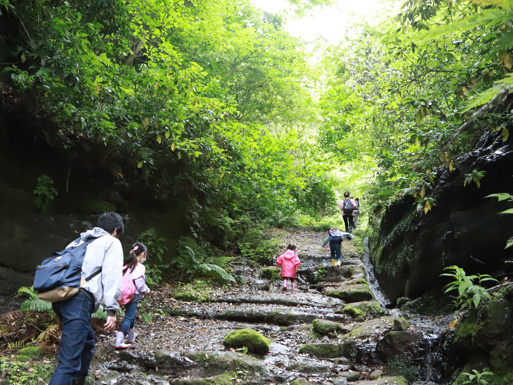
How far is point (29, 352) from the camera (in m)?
5.55
